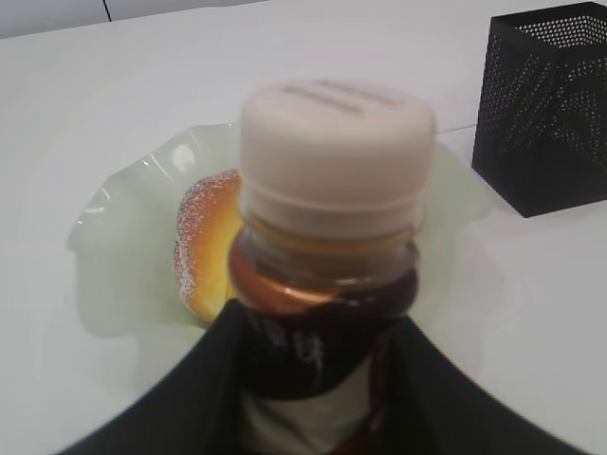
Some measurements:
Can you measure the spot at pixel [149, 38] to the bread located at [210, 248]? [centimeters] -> 61.4 centimeters
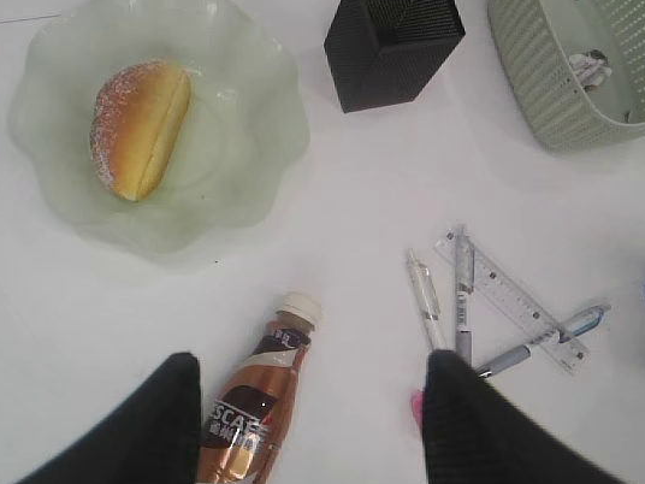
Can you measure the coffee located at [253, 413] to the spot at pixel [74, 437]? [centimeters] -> 13.5 centimeters
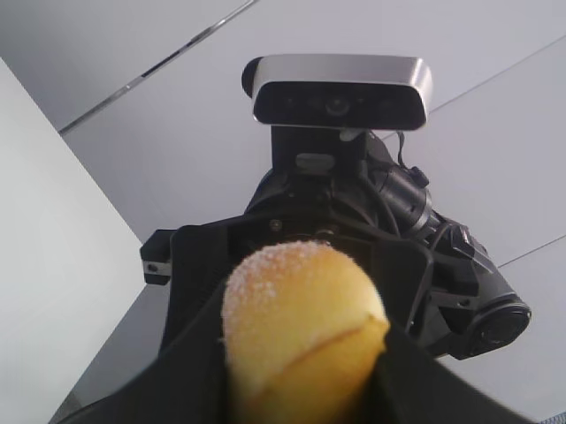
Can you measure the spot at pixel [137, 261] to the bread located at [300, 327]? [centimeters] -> 71.2 centimeters
